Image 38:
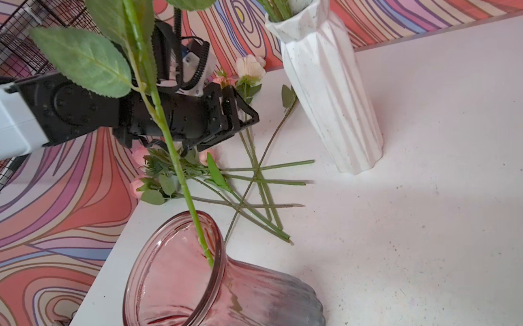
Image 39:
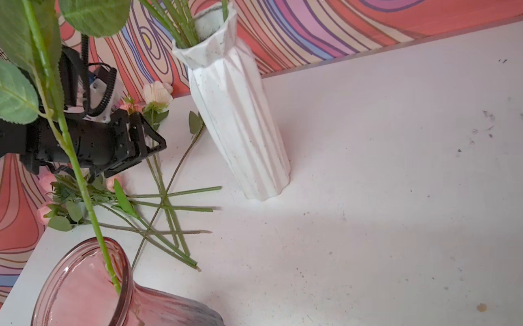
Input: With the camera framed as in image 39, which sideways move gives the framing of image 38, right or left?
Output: Left.
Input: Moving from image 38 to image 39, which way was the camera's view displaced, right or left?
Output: Right.
